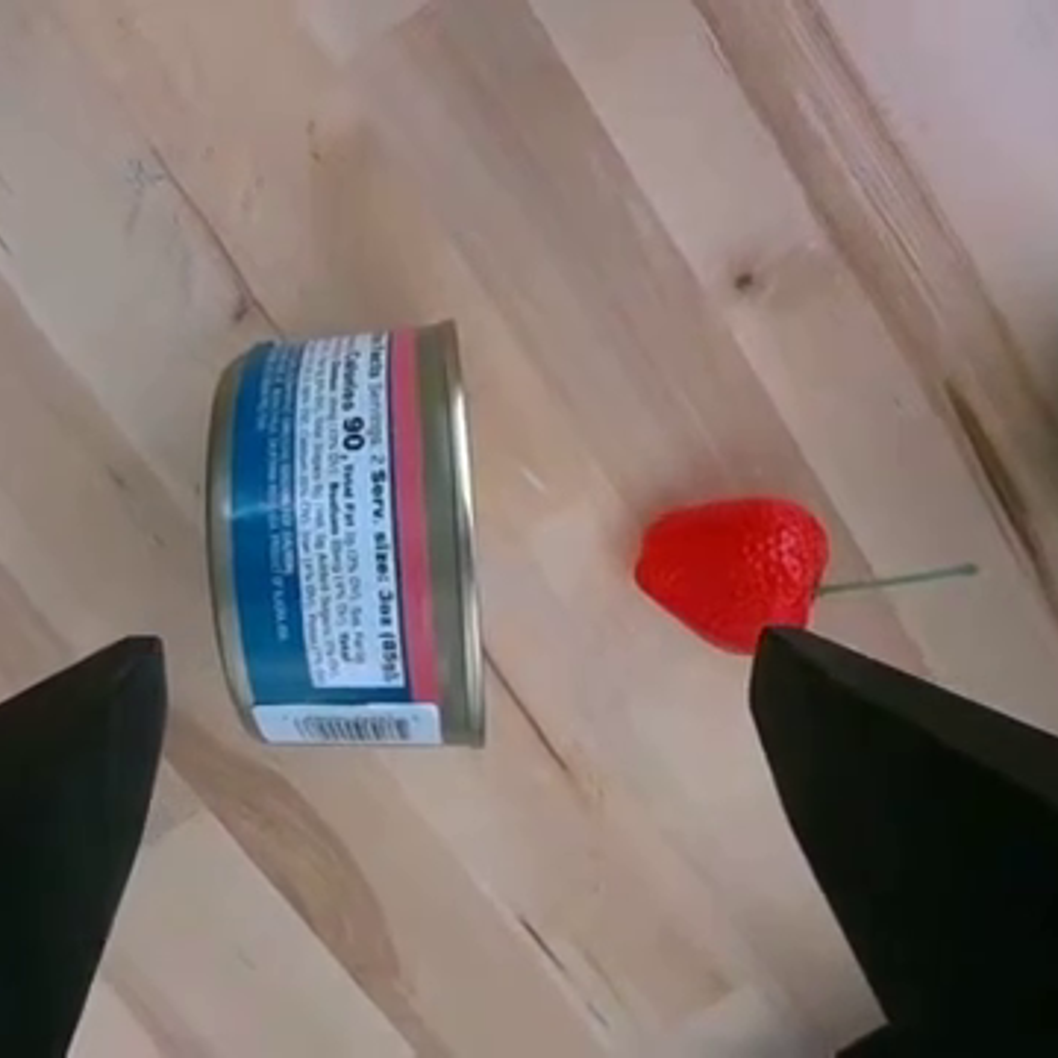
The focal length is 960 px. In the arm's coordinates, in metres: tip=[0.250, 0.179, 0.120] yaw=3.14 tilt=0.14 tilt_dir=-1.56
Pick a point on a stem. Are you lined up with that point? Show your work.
Stem: at (956, 571)
Spot straight below the gripper: (457, 573)
Error right in the image ≈ 0.135 m
Error up in the image ≈ -0.024 m
Image right, in the arm's axes = (cos(yaw), sin(yaw)) = (cos(3.14), sin(3.14)) = (-1.000, 0.002)
Image up, in the arm's axes = (-sin(yaw), cos(yaw)) = (-0.002, -1.000)
Move = error right × image right + error up × image up = 0.135 × (-1.000, 0.002) + (-0.024) × (-0.002, -1.000) = (-0.135, 0.024) m
New position = tip + move = (0.250, 0.179) + (-0.135, 0.024) = (0.115, 0.203) m
Distance to move = √((-0.135)² + 0.024²) = 0.137 m
Lined up (within 0.02 m)? 0.137 ≥ 0.02, so no
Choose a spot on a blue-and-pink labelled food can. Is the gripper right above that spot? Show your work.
Blue-and-pink labelled food can: at (342, 504)
Spot straight below the gripper: (457, 573)
Error right in the image ≈ -0.019 m
Error up in the image ≈ 0.010 m
Image right, in the arm's axes = (cos(yaw), sin(yaw)) = (cos(3.14), sin(3.14)) = (-1.000, 0.002)
Image up, in the arm's axes = (-sin(yaw), cos(yaw)) = (-0.002, -1.000)
Move = error right × image right + error up × image up = -0.019 × (-1.000, 0.002) + 0.010 × (-0.002, -1.000) = (0.019, -0.010) m
New position = tip + move = (0.250, 0.179) + (0.019, -0.010) = (0.269, 0.169) m
Distance to move = √(0.019² + (-0.010)²) = 0.021 m
Lined up (within 0.02 m)? 0.021 ≥ 0.02, so no
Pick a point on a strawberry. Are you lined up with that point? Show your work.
Strawberry: at (733, 556)
Spot straight below the gripper: (457, 573)
Error right in the image ≈ 0.065 m
Error up in the image ≈ -0.012 m
Image right, in the arm's axes = (cos(yaw), sin(yaw)) = (cos(3.14), sin(3.14)) = (-1.000, 0.002)
Image up, in the arm's axes = (-sin(yaw), cos(yaw)) = (-0.002, -1.000)
Move = error right × image right + error up × image up = 0.065 × (-1.000, 0.002) + (-0.012) × (-0.002, -1.000) = (-0.065, 0.012) m
New position = tip + move = (0.250, 0.179) + (-0.065, 0.012) = (0.185, 0.191) m
Distance to move = √((-0.065)² + 0.012²) = 0.066 m
Lined up (within 0.02 m)? 0.066 ≥ 0.02, so no
